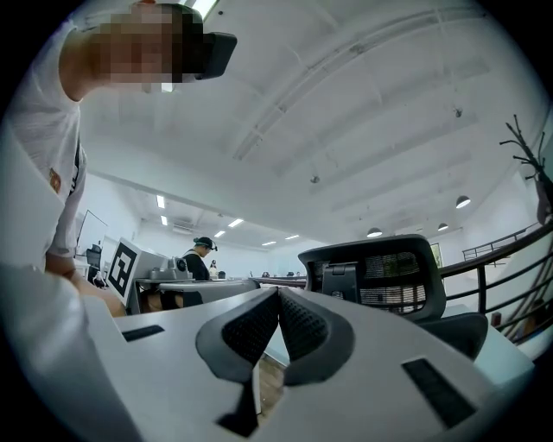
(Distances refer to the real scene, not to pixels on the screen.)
Q1. What's the length of the vector from pixel (272, 99) to pixel (346, 116)? No need to be exact. Write numbers in words.
A1. one hundred seventy-seven centimetres

Q2. Which is closer: pixel (354, 123), pixel (272, 99)?
A2. pixel (272, 99)

Q3. Find the distance between pixel (346, 116) and the camera. No need to be exact. Write numbers in words.
A3. two hundred thirty-seven centimetres

